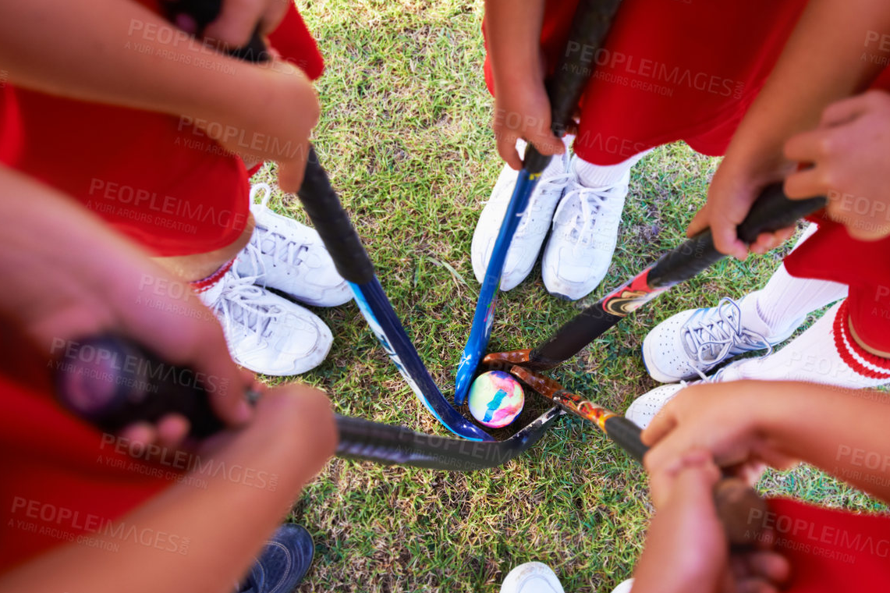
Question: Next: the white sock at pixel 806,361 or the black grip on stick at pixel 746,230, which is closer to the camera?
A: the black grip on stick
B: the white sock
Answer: A

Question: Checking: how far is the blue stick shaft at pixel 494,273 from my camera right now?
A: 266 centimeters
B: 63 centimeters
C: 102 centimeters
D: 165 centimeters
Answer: C

